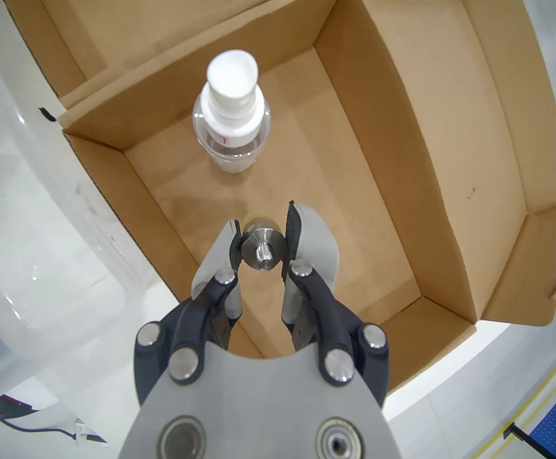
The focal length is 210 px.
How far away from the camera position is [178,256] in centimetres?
17.5

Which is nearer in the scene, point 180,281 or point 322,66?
point 180,281

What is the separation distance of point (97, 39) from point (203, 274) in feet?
0.74

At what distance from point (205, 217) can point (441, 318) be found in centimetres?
27.3

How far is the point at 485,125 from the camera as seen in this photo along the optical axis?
200 millimetres

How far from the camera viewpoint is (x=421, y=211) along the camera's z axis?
188 mm

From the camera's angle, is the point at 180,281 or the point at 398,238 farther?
the point at 398,238

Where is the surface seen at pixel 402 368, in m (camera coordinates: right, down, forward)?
(0.129, 0.147, 0.196)

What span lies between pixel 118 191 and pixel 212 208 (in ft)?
0.25

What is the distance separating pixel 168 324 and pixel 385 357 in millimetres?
75

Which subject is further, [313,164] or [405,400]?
[405,400]

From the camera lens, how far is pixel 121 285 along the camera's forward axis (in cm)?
20.0

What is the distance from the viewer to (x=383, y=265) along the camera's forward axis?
0.779 feet

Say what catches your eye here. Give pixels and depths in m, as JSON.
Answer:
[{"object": "spray bottle", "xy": [232, 121], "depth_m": 0.082}]

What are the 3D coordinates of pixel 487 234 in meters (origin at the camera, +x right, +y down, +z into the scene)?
(0.218, 0.014, 0.196)

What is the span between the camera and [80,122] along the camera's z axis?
120 mm

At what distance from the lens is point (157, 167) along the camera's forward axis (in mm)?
186

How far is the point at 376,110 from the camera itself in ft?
0.56
